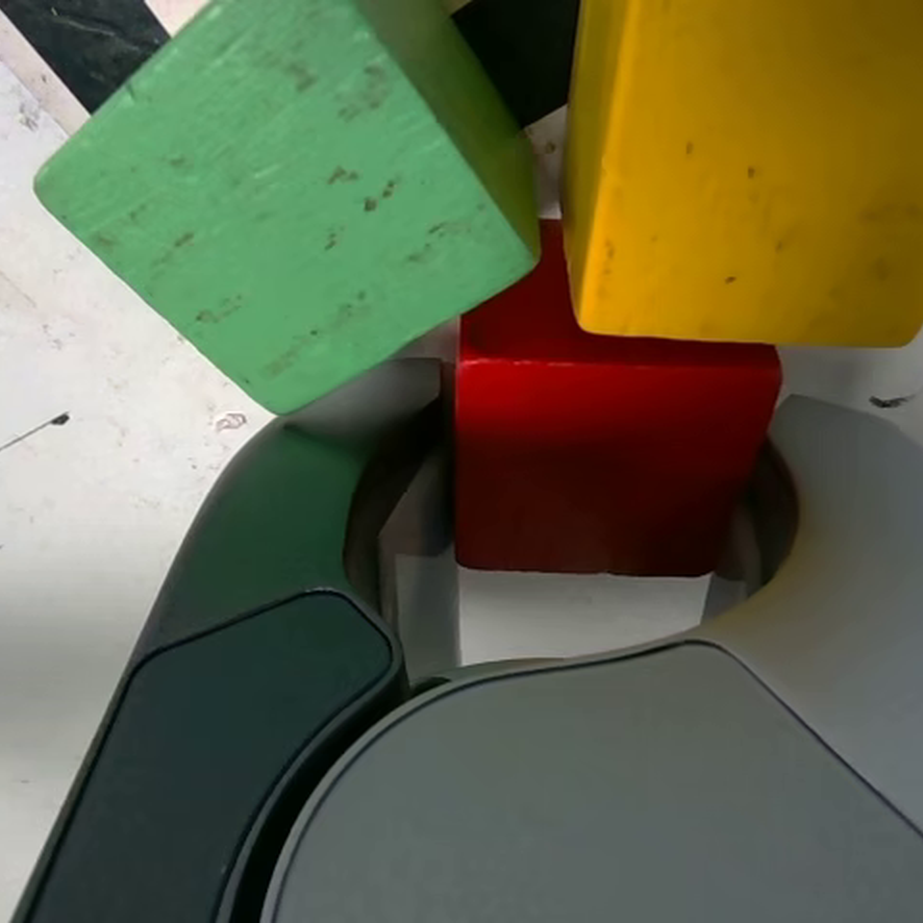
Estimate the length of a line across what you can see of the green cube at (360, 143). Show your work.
Physical size ≈ 5.0 cm
Opposite edges: (173, 324), (464, 44)
Size in pixels = √((464 - 173)² + (324 - 44)²) = 404 px
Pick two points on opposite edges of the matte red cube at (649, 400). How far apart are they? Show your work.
Physical size ≈ 3.8 cm
Opposite edges: (455, 392), (772, 406)
Size in pixels = √((772 - 455)² + (406 - 392)²) = 317 px
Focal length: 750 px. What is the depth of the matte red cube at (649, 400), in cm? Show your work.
Distance = focal length · physical size / size in pixels = 750 · 3.8 / 317 = 9.0 cm
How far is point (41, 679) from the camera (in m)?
0.22
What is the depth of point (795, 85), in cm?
6.6
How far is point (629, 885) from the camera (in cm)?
4.9
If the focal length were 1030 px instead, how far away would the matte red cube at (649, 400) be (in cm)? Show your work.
Distance = focal length · physical size / size in pixels = 1030 · 3.8 / 317 = 12.3 cm
